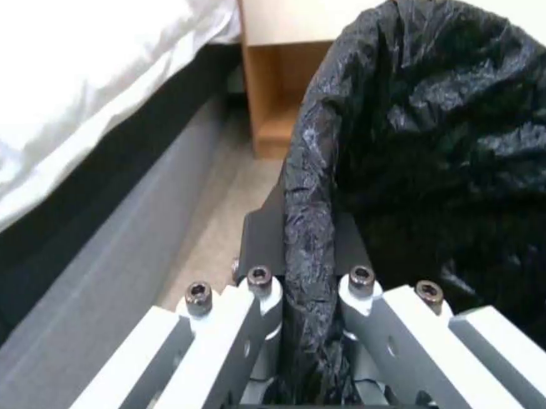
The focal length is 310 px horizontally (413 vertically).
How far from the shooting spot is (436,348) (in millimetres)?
68

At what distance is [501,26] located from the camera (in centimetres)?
14.5

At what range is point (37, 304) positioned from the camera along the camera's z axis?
16.77 inches

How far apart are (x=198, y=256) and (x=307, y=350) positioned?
68.1cm

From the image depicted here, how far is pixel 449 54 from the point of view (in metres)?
0.150

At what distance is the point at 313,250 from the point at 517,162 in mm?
140

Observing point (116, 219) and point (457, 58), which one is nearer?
point (457, 58)

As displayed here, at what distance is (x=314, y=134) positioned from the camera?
0.118 meters

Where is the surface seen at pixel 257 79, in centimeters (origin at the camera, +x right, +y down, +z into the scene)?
(-4.9, -28.0, 91.2)

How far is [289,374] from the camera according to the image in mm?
93

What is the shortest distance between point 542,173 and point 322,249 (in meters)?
0.147

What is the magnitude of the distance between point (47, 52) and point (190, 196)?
1.556ft

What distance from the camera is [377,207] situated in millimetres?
184

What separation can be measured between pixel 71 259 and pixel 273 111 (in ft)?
2.371

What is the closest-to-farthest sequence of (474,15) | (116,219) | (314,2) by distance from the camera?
(474,15) < (116,219) < (314,2)

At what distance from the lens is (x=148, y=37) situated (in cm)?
50.9

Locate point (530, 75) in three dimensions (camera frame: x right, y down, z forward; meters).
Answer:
(0.126, -0.048, 0.152)

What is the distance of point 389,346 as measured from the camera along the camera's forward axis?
0.082 meters

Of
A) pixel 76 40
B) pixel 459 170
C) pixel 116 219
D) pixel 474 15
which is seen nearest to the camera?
pixel 474 15

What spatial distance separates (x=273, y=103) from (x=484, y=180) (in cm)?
94.4

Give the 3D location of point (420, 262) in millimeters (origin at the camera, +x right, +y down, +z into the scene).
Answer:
(94, 28, 197)

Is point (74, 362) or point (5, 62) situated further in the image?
point (74, 362)

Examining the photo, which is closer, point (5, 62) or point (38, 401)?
point (5, 62)
